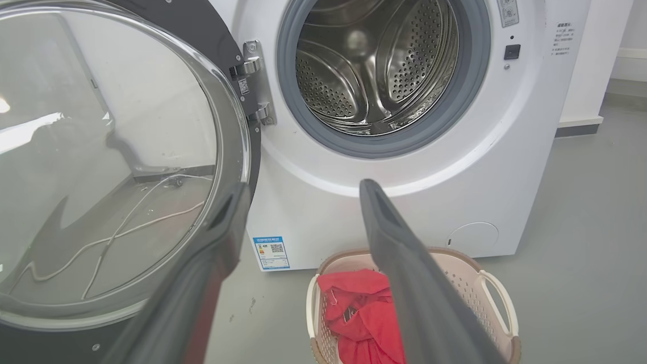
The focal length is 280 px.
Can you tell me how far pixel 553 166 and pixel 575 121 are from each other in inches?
12.06

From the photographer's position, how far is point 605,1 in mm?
838

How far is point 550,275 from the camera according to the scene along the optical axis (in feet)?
2.040

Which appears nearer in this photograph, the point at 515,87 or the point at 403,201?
the point at 515,87

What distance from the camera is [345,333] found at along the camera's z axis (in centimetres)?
49.1

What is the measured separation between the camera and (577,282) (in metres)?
0.598

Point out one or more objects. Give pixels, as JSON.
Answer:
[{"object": "door", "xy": [69, 143]}]

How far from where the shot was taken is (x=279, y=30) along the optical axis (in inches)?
16.58

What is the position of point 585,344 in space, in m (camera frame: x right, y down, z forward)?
(0.477, 0.298, 0.496)

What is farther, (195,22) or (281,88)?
(281,88)

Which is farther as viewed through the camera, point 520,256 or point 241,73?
point 520,256

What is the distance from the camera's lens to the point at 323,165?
0.545m

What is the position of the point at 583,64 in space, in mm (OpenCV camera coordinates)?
(924, -417, 943)

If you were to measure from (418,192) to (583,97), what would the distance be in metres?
0.983

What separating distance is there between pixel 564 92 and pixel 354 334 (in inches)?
21.05

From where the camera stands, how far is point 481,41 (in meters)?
0.419

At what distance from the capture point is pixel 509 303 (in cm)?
40.9

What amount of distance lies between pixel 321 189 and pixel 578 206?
0.767 m
